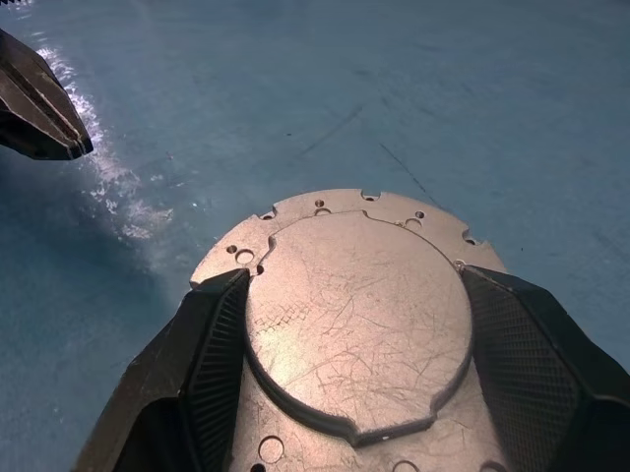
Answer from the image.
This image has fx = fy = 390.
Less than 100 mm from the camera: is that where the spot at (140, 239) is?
no
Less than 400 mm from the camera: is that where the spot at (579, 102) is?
yes
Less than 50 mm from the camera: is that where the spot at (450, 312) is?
no
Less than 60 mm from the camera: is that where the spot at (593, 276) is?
no
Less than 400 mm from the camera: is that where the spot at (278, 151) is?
yes
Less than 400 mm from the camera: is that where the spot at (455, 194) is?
yes
